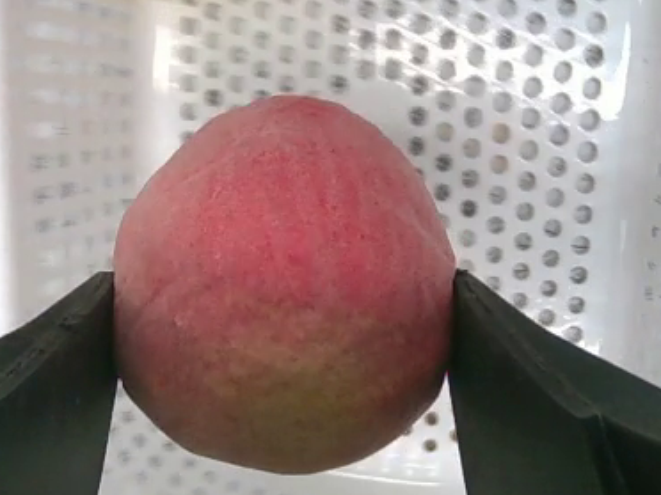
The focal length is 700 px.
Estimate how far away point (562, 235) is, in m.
0.27
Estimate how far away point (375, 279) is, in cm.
12.2
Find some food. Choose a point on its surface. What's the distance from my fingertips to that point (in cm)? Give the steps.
Where the fingertips would meet: at (287, 289), depth ~ 14.9 cm
Food: at (286, 261), depth ~ 12.1 cm
Ahead = object depth - fingertip depth = 12.1 - 14.9 = -2.8 cm
Right of the fingertips ~ 0.0 cm
Down from the fingertips ~ -0.8 cm
Straight-line distance = sqrt(ahead**2 + right**2 + down**2) = sqrt((-2.8)**2 + 0.0**2 + (-0.8)**2) = 2.9 cm
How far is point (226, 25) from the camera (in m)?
0.29
